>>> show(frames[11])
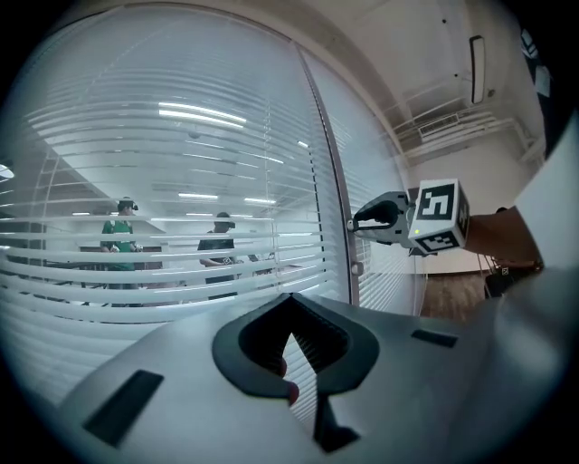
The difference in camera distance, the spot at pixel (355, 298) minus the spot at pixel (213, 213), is 11.2 cm.
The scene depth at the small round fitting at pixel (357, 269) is 27.2 cm.
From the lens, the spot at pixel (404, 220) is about 18.2 cm away.
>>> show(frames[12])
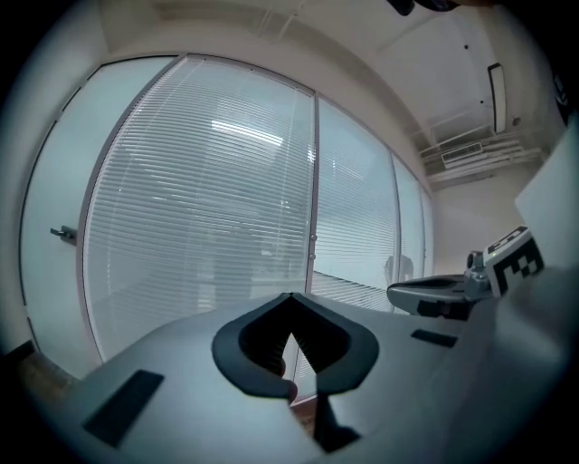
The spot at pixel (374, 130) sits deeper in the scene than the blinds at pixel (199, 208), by 62.4 cm.
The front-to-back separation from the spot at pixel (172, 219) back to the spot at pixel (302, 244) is 22.6 cm.
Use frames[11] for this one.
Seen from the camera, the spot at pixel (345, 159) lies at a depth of 35.9 cm.
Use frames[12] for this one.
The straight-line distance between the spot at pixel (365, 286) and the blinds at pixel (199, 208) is 107.4 cm.
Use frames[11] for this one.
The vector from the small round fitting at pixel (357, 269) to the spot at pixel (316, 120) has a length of 40.1 cm.
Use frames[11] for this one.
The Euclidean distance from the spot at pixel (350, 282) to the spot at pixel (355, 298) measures 4.7 cm.
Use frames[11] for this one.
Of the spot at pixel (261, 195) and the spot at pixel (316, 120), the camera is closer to the spot at pixel (261, 195).
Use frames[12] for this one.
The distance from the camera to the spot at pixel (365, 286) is 84.0 cm.
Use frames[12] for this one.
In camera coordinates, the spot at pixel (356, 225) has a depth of 84.1 cm.
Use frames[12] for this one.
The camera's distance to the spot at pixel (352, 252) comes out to 80.2 cm.
